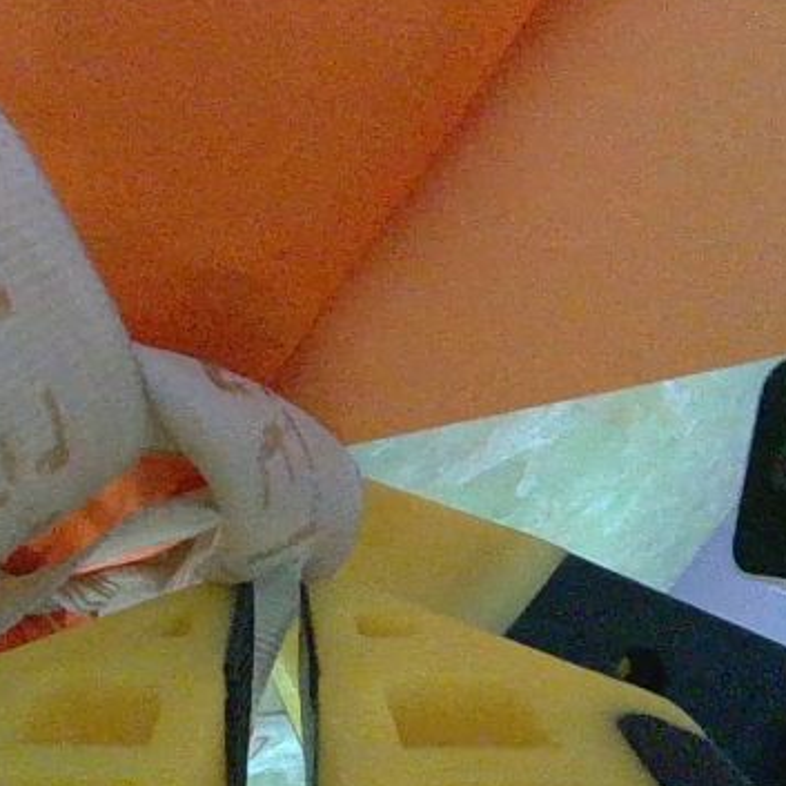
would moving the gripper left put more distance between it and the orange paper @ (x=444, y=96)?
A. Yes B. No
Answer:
A
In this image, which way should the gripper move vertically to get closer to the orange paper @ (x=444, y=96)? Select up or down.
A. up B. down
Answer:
A
